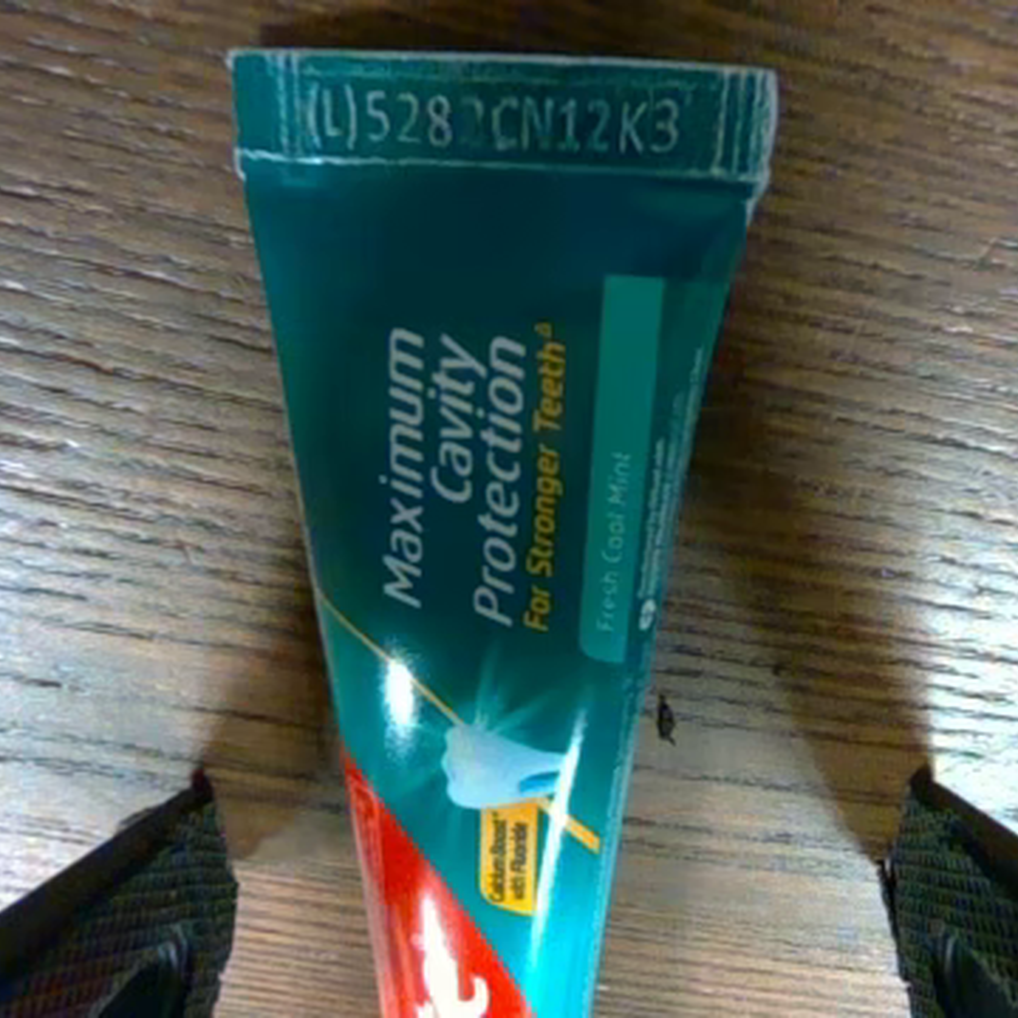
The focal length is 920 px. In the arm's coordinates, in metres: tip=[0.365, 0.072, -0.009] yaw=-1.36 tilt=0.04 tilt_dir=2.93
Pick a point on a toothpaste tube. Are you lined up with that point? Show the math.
Toothpaste tube: at (499, 199)
Spot straight below the gripper: (558, 836)
Offset right in the image ≈ -0.003 m
Offset up in the image ≈ 0.065 m
Image right, in the arm's axes = (cos(yaw), sin(yaw)) = (cos(-1.36), sin(-1.36)) = (0.209, -0.978)
Image up, in the arm's axes = (-sin(yaw), cos(yaw)) = (0.978, 0.209)
Move = offset right × image right + offset up × image up = -0.003 × (0.209, -0.978) + 0.065 × (0.978, 0.209) = (0.063, 0.017) m
Target = tip + move = (0.365, 0.072) + (0.063, 0.017) = (0.428, 0.089) m
Distance to move = √(0.063² + 0.017²) = 0.065 m
Lined up (within 0.02 m)? 0.065 ≥ 0.02, so no
